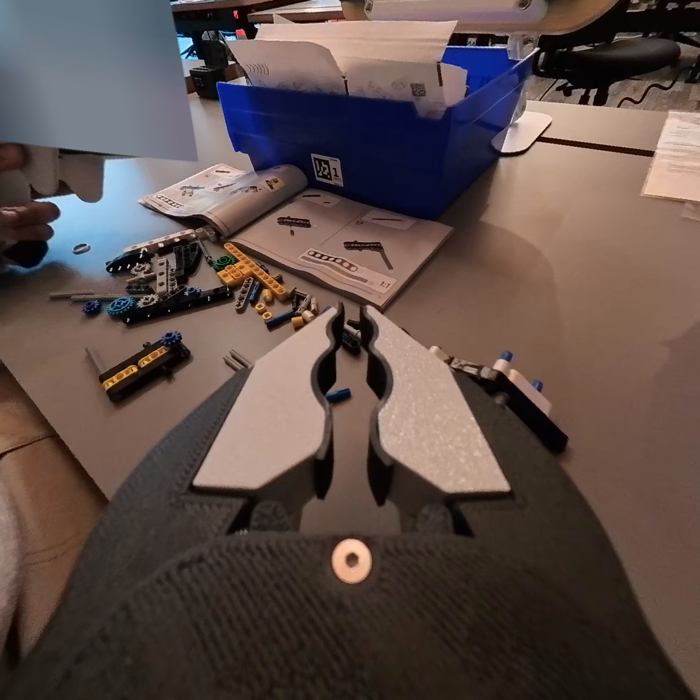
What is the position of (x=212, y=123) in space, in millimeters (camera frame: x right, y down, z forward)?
(-257, -427, 594)

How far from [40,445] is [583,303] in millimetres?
383

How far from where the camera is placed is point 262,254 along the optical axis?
0.302m

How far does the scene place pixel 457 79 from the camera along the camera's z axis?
25.2 cm

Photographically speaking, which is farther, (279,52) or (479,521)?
(279,52)

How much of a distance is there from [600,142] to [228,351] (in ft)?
1.705

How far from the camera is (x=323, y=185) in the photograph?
0.374m

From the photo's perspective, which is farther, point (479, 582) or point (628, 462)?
point (628, 462)

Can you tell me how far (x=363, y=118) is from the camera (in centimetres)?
27.8

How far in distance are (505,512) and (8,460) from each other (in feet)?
0.937

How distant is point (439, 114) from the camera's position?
10.08 inches

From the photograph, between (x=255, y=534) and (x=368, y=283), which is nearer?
(x=255, y=534)

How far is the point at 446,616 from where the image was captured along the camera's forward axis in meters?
0.046

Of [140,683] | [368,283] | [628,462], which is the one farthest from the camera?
[368,283]

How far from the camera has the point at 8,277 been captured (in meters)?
0.325

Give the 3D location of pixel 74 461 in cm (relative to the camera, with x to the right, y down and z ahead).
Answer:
(-16.8, 6.7, 20.6)

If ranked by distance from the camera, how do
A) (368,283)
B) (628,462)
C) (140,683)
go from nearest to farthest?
1. (140,683)
2. (628,462)
3. (368,283)

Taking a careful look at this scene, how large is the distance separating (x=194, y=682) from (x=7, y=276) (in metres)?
0.445

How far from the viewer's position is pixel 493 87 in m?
0.276

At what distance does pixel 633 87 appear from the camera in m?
2.379

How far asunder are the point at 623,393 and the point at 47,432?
362 millimetres

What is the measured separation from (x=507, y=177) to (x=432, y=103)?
169 millimetres

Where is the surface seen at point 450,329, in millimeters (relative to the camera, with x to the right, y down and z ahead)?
(73, -16, 232)
